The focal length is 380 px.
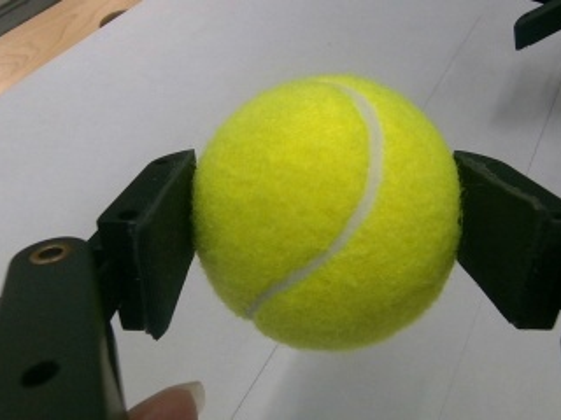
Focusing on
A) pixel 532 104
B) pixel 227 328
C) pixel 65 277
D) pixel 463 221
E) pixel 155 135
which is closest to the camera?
pixel 65 277

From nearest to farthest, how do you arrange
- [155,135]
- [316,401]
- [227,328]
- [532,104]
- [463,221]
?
1. [463,221]
2. [316,401]
3. [227,328]
4. [155,135]
5. [532,104]

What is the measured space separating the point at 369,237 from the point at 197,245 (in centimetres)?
4.6

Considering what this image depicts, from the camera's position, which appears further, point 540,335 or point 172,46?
point 172,46

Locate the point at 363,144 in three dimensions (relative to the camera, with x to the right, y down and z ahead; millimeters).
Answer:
(18, -14, 82)

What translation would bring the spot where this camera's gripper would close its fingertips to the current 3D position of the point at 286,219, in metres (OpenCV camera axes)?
(-0.008, 0.007, -0.025)

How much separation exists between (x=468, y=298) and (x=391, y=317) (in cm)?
17.0

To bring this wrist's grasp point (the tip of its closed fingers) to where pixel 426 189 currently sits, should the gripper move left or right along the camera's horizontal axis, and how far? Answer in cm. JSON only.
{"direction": "right", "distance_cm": 2.3}

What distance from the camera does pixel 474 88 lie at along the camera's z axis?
32.9 centimetres

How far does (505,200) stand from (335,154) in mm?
40

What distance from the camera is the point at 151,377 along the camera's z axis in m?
0.20

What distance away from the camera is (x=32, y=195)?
26.6 centimetres

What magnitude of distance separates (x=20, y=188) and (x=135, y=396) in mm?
168

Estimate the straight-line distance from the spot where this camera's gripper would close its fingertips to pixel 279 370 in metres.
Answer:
0.14

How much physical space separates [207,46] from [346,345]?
330 mm

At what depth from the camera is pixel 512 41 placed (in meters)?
0.37

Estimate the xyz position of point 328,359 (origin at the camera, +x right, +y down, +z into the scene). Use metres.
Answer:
(0.027, 0.083, 0.209)

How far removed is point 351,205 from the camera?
3.14 inches

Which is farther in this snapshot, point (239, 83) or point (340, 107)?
point (239, 83)

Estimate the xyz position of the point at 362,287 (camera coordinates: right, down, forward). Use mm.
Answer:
(18, 17, 81)

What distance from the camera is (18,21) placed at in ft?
5.09

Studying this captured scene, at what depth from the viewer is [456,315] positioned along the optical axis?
8.75 inches

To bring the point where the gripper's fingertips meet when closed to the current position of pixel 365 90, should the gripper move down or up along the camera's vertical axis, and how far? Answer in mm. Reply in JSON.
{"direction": "up", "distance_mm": 25}

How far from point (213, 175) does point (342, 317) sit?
0.05 meters

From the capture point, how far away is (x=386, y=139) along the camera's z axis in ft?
0.28

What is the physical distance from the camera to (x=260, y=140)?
0.09 m

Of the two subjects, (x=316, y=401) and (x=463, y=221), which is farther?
(x=316, y=401)
